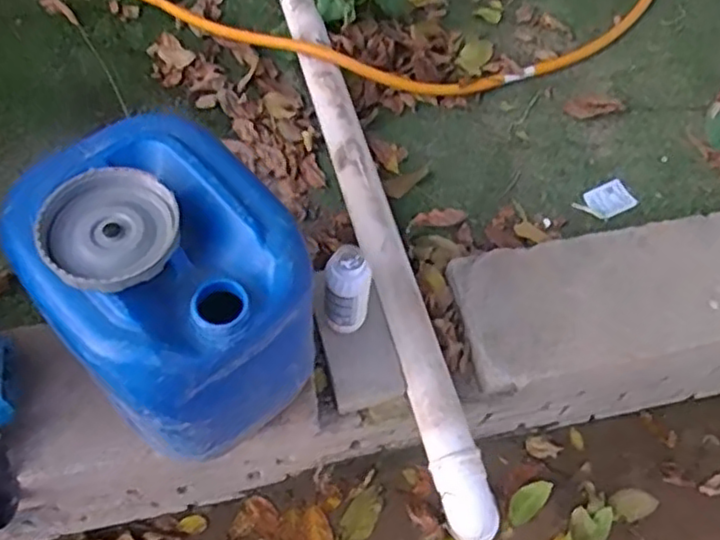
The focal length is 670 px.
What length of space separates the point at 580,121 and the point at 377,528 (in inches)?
38.10

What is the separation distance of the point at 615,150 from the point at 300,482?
0.974 metres

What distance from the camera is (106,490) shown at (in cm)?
111.5

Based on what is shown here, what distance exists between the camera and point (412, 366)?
107.7 centimetres

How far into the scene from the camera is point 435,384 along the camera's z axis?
1061 millimetres

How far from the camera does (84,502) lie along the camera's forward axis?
1156mm

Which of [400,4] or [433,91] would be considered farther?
[400,4]

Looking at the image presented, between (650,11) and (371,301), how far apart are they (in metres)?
1.093

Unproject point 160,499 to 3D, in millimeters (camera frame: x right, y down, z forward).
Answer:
(-375, 432, 1272)

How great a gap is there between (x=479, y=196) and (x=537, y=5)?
619 mm

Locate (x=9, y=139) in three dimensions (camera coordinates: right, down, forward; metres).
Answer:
(-0.685, -0.255, 1.330)

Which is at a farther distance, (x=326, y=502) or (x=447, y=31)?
(x=447, y=31)

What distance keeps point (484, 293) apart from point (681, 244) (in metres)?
0.386

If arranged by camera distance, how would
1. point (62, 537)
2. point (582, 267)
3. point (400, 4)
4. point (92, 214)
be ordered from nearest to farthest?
point (92, 214) → point (582, 267) → point (62, 537) → point (400, 4)

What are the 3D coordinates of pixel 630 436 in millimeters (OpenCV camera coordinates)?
(612, 377, 1501)

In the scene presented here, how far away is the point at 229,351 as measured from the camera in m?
0.705

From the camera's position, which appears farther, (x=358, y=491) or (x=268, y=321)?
(x=358, y=491)

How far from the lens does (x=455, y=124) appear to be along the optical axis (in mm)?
1436

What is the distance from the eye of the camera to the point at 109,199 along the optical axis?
71.5 centimetres

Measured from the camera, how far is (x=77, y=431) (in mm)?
983

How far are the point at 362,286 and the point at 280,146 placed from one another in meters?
0.568

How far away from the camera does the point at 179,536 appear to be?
1.342 meters

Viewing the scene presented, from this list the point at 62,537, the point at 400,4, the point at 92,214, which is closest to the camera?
the point at 92,214
